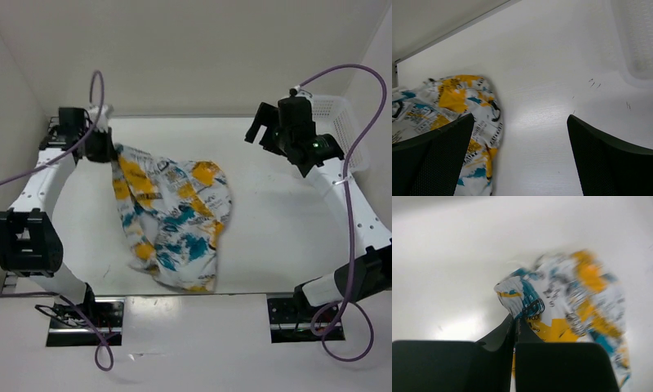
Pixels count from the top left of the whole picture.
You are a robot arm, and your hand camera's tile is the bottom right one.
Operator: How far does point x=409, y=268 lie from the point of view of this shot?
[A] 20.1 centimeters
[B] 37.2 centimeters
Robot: B
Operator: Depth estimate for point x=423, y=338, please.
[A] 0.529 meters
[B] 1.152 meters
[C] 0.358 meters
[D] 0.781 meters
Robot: C
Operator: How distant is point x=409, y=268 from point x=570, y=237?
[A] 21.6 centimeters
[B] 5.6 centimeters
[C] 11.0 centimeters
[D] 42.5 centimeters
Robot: D
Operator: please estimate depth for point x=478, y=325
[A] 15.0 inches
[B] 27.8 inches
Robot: A
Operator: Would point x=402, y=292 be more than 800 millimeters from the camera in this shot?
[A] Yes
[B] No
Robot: B
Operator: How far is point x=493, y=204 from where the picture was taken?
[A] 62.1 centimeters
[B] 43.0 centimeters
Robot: B
